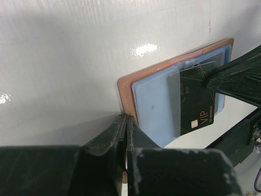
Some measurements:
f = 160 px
How far to the left or right of where the gripper is pointing is the dark credit card at (196, 99)? About 75 millimetres to the right.
Report the distance the dark credit card at (196, 99) lies ahead of the fingertips along the gripper's heading. 30 millimetres or so.
